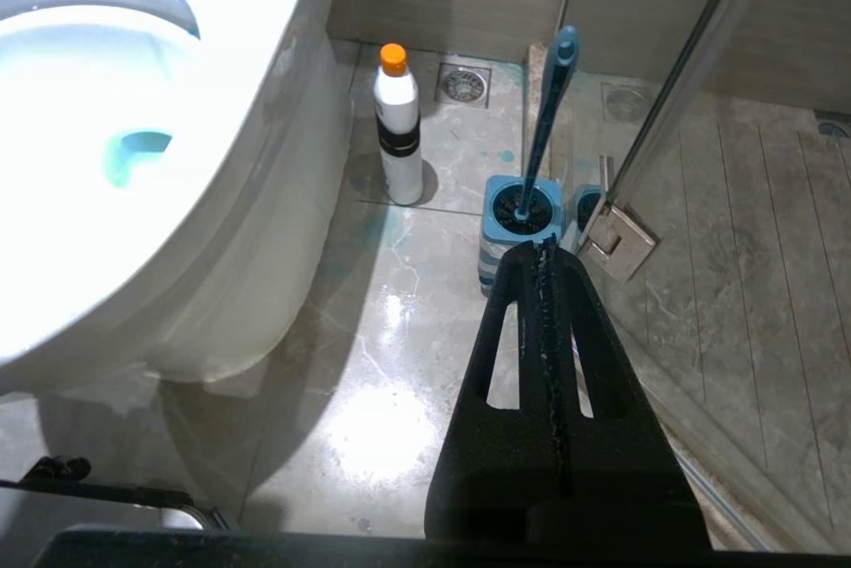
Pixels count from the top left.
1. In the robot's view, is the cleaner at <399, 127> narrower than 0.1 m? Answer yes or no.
yes
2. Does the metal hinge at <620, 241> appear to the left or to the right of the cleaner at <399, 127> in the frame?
right
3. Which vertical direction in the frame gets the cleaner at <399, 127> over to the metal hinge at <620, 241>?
down
